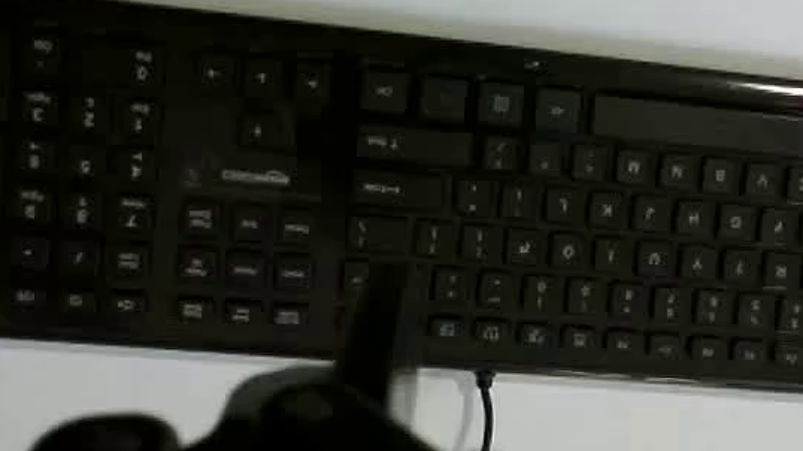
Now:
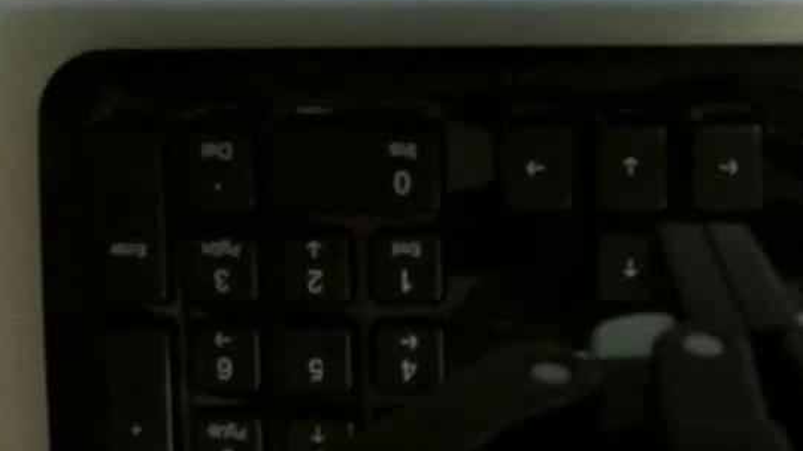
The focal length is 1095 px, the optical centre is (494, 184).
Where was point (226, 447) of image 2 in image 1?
[30, 204]
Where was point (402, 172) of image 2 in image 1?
[142, 68]
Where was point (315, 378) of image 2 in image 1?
[84, 171]
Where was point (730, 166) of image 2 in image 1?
[313, 83]
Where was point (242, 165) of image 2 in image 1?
[55, 54]
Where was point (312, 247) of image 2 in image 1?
[89, 101]
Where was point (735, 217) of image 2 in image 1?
[313, 108]
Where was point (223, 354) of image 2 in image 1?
[34, 153]
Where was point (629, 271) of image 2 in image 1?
[256, 130]
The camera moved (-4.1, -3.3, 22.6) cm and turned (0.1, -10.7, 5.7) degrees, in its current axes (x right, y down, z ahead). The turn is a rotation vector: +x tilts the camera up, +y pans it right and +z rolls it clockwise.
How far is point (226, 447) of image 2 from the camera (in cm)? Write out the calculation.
Same point in image 1: (30, 204)
Lens distortion: small
Corrected for the turn = (30, 204) rotated by (-0.1, 10.7, -5.7) degrees = (260, 238)
Disparity in y = 238 - 447 = -209 px
Pixels from centre = 238 - 184 = 54 px
Depth = (focal length × move down - pixels from centre × move ahead) / disparity = (1095 × (-3.3) - 54 × 22.6) / (-209) = (-3613.5 - 1220.4) / (-209) = -4833.9 / (-209) = 23.1 cm
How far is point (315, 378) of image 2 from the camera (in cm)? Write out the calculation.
Same point in image 1: (84, 171)
Lens distortion: small
Corrected for the turn = (84, 171) rotated by (-0.1, 10.7, -5.7) degrees = (305, 202)
Disparity in y = 202 - 378 = -176 px
Pixels from centre = 202 - 184 = 18 px
Depth = (focal length × move down - pixels from centre × move ahead) / disparity = (1095 × (-3.3) - 18 × 22.6) / (-176) = (-3613.5 - 406.8) / (-176) = -4020.3 / (-176) = 22.8 cm
